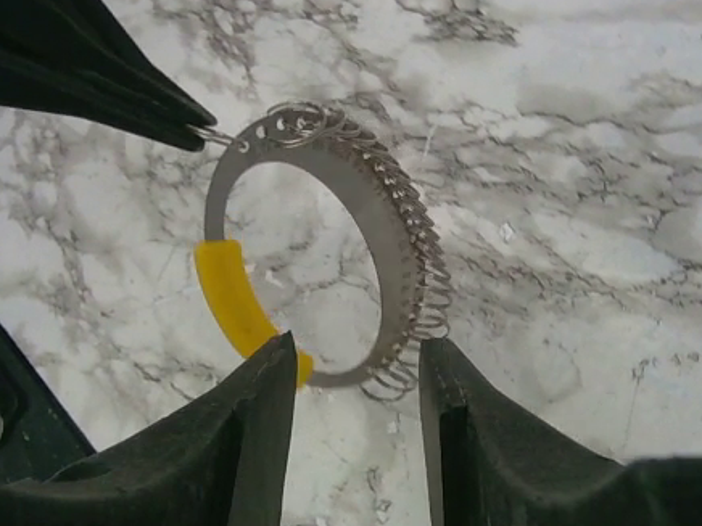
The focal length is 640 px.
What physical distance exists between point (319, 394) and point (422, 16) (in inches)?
9.81

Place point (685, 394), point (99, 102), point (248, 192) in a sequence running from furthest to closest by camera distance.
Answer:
1. point (248, 192)
2. point (685, 394)
3. point (99, 102)

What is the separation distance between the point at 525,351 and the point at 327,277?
13.3 centimetres

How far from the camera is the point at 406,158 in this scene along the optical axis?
386mm

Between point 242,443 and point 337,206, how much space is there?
32.1 cm

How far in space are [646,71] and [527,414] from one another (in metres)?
0.292

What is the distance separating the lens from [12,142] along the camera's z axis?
629mm

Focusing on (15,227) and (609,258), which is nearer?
(609,258)

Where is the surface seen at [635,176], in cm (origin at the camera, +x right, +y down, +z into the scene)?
(14.4, -4.4, 31.2)

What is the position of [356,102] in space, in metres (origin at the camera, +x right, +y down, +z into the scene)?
(0.004, -0.106, 0.419)

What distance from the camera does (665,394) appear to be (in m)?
0.278

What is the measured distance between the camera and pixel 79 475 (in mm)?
71

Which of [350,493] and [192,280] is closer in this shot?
[350,493]

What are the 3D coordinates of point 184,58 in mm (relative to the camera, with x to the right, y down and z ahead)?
(-136, -167, 527)

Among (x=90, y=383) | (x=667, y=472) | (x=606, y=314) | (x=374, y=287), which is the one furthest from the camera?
(x=90, y=383)

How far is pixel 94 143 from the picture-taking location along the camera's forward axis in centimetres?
55.8

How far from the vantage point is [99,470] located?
0.241 feet

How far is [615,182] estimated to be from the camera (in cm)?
31.7

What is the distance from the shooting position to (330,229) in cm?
40.2

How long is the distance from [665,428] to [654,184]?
0.118m

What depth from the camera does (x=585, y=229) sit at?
318 millimetres

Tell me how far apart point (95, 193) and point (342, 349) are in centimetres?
28.5

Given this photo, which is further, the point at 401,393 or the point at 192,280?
the point at 192,280
